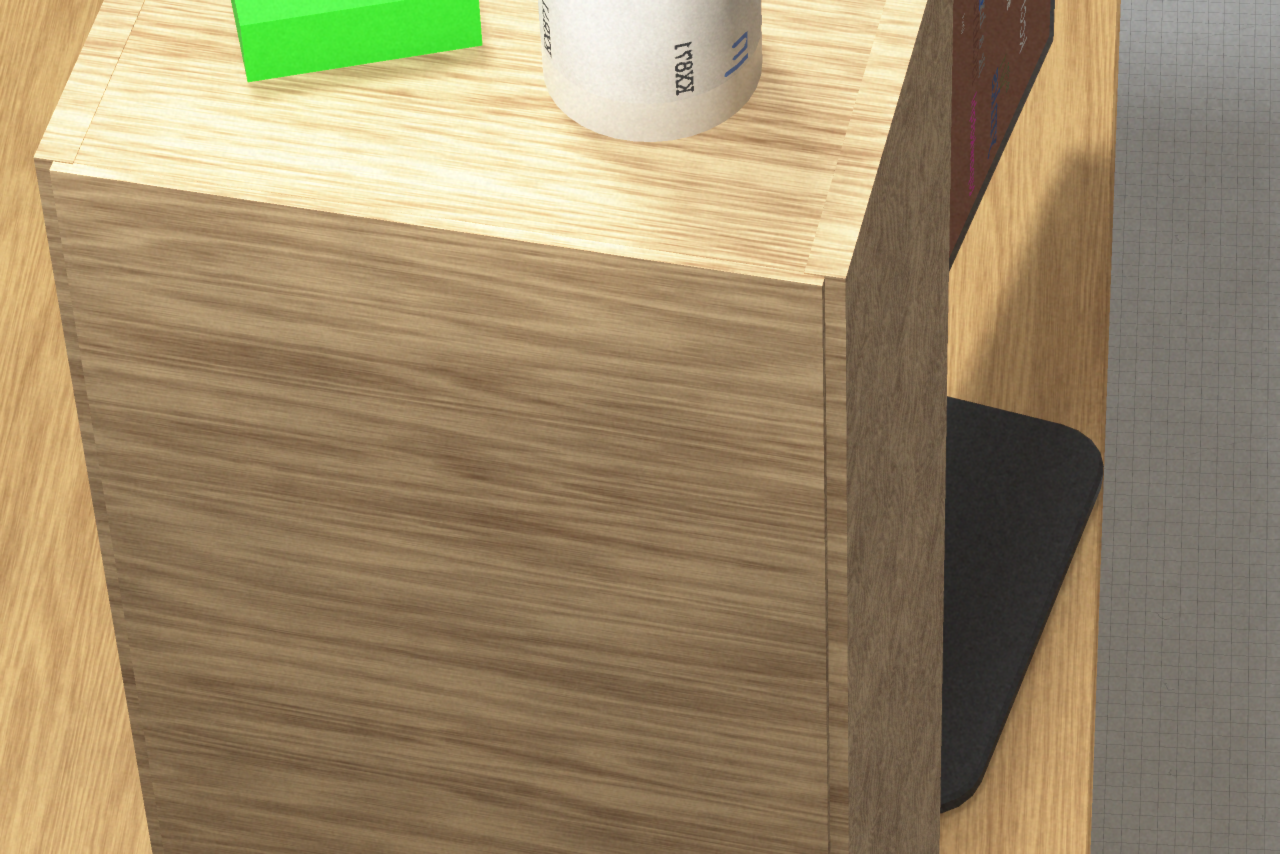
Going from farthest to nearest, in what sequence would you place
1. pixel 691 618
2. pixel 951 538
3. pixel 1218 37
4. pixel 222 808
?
pixel 1218 37, pixel 951 538, pixel 222 808, pixel 691 618

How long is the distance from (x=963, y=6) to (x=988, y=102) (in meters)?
0.10

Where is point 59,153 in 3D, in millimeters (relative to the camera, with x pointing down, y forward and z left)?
(-77, 1439, 163)

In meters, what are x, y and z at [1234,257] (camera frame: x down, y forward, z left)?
(-0.111, 3.351, -0.389)

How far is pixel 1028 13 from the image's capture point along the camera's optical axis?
2221 mm

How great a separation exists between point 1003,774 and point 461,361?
700 millimetres

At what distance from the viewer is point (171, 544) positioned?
1.55 m

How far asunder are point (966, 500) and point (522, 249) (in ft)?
2.63

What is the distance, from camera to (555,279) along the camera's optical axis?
141.8cm

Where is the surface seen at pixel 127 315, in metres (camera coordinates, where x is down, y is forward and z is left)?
(-0.032, 1.473, 0.147)

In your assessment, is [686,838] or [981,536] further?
[981,536]

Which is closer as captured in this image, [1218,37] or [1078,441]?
[1078,441]

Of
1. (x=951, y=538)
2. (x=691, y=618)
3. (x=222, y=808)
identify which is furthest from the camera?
(x=951, y=538)

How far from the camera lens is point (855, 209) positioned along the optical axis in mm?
1413

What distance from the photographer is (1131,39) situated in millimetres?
3492

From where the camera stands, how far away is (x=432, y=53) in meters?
1.46

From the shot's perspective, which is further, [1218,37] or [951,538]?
[1218,37]

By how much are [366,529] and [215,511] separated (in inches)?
1.86

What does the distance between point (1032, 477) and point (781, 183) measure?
793mm

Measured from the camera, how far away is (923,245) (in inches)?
60.66

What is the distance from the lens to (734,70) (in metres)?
1.43

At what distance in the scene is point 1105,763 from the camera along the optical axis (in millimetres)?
3073

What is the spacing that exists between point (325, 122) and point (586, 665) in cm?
19.9
